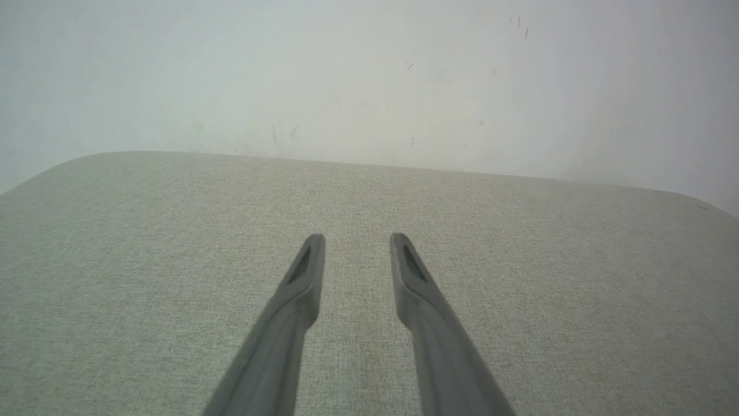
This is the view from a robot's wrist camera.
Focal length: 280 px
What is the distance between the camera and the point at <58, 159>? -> 55.8 cm
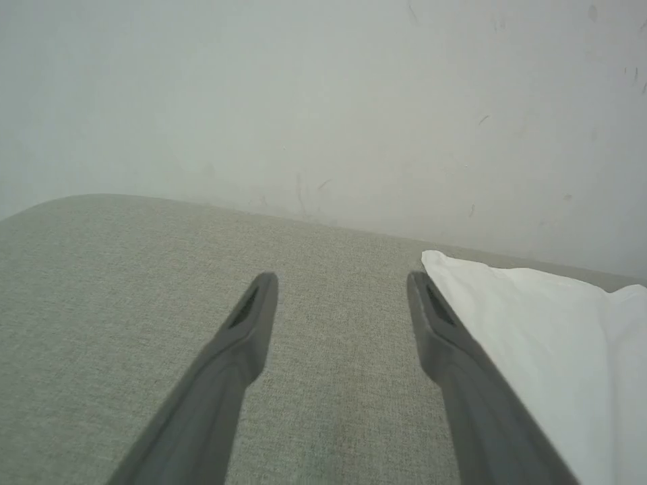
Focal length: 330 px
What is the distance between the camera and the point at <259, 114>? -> 46.9 cm
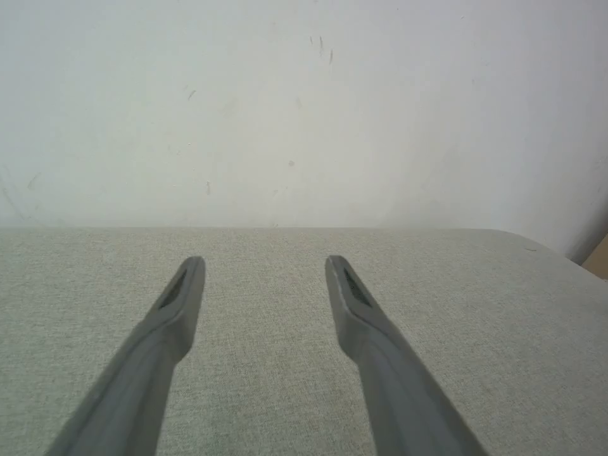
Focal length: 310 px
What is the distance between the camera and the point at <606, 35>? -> 56.2 cm
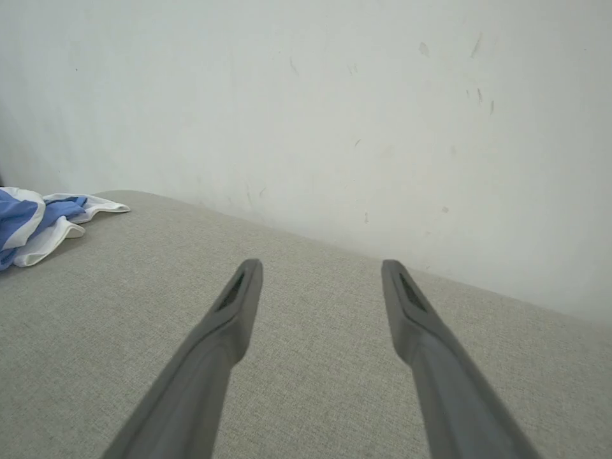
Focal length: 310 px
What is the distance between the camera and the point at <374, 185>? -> 50.9 cm
